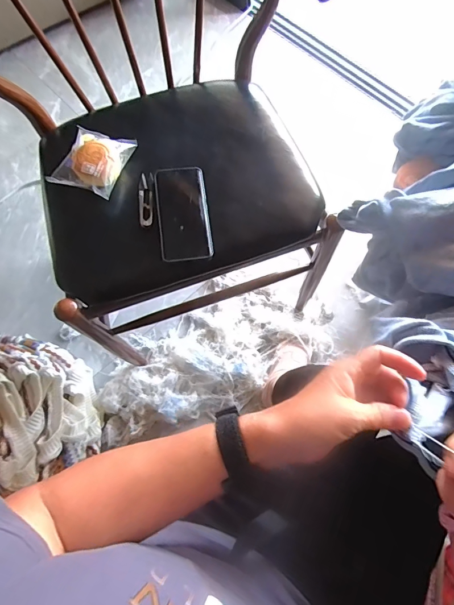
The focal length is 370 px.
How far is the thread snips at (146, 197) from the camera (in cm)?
59.5
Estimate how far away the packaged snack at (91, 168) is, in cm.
59.0
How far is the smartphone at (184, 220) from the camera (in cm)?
57.9
